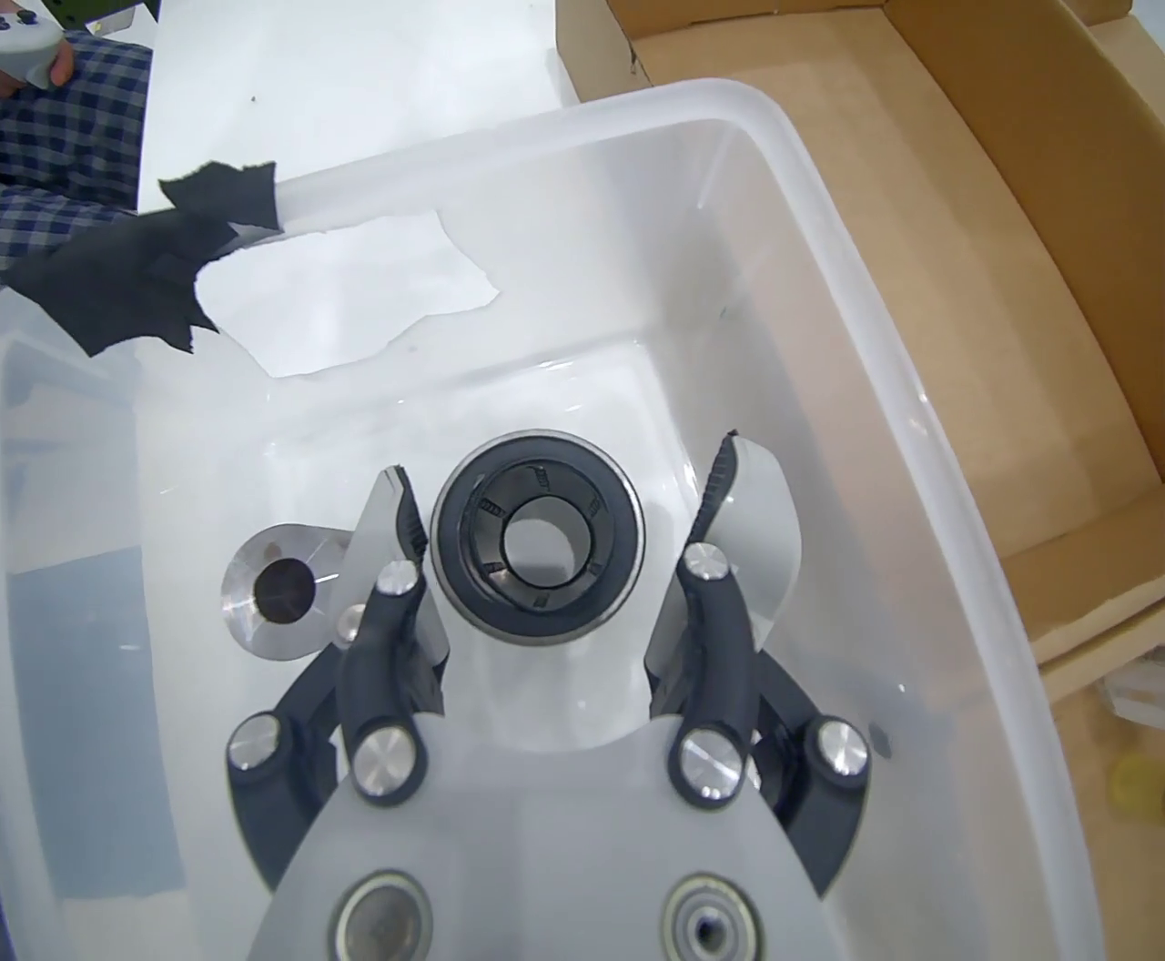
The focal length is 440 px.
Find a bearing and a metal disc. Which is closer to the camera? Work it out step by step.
Bearing: pixel (539, 548), depth: about 16.9 cm
Metal disc: pixel (274, 592), depth: about 12.3 cm
Compare the depths: 12.3 < 16.9
Closer to the camera: metal disc
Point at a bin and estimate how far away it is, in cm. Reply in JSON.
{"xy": [819, 272], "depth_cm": 8.8}
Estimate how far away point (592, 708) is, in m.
0.158
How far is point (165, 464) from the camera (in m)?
0.180
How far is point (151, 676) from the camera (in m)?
0.163
